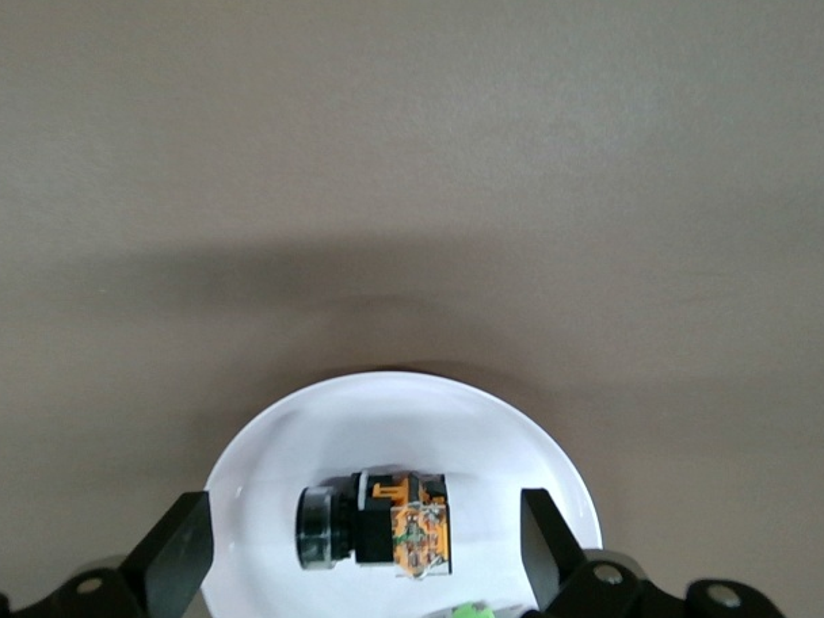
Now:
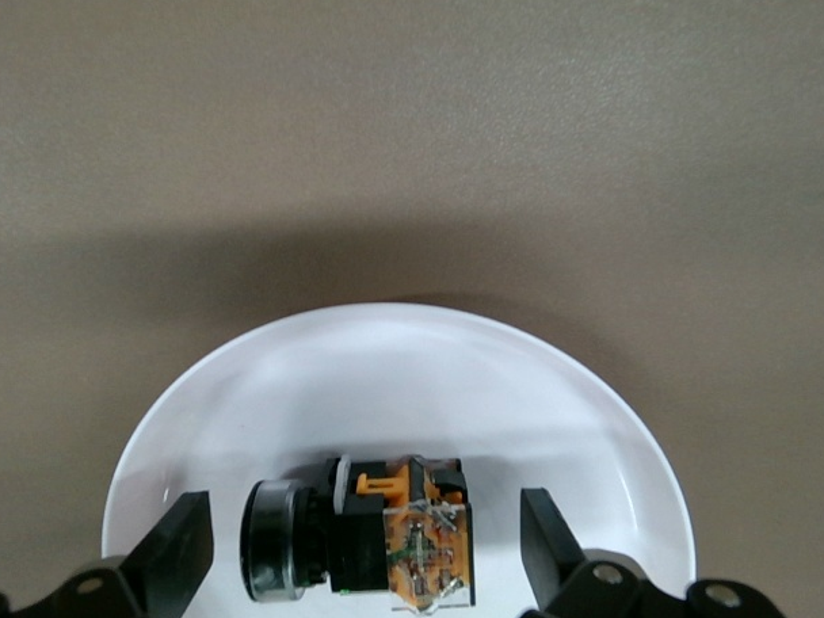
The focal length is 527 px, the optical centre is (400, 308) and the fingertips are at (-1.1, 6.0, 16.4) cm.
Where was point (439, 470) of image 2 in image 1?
[429, 482]
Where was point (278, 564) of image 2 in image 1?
[320, 543]
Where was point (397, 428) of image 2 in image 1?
[401, 452]
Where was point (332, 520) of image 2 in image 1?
[357, 514]
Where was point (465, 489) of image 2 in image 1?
[446, 495]
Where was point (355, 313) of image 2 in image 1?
[374, 377]
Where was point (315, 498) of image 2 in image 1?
[345, 499]
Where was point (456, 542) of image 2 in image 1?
[439, 530]
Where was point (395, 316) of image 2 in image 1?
[401, 378]
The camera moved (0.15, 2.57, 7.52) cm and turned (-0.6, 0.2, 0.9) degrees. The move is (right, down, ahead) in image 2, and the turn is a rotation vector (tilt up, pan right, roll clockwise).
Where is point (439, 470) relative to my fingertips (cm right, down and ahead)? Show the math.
Match in image 1: (429, 482)
Lens distortion: small
With the camera's turn undone = (429, 482) rotated by (0.6, -0.2, -0.9) degrees = (430, 475)
Disparity in x = 430 - 439 = -9 px, too small to triangulate
Depth by eye ~ 16.4 cm
Right of the camera = (x - centre x) * depth / focal length = (439 - 400) * 16.4 / 527 = 1.2 cm
Down from the camera = (y - centre y) * depth / focal length = (470 - 308) * 16.4 / 527 = 5.0 cm
From the fingertips = (right, down, depth) - fingertips = (1.2, 5.0, 16.4) - (-1.1, 6.0, 16.4) = (2.3, -1.0, 0.0) cm
Between the fingers? maybe
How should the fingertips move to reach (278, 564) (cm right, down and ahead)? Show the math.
Match in image 1: (320, 543)
Lens distortion: small
With the camera's turn undone = (320, 543) rotated by (0.6, -0.2, -0.9) degrees = (322, 538)
Disparity in x = 322 - 278 = 44 px
Pixels from centre = 322 - 400 = -78 px
Depth = (focal length * move right - pixels from centre * move ahead) / disparity = (527 * 0.15 - (-78) * 7.52) / 44 = (79.05 - (-586.56)) / 44 = 665.61 / 44 = 15.1 cm
Right of the camera = (x - centre x) * depth / focal length = (278 - 400) * 15.1 / 527 = -3.5 cm
Down from the camera = (y - centre y) * depth / focal length = (564 - 308) * 15.1 / 527 = 7.3 cm
From the fingertips = (right, down, depth) - fingertips = (-3.5, 7.3, 15.1) - (-1.1, 6.0, 16.4) = (-2.4, 1.3, -1.3) cm
Between the fingers? maybe
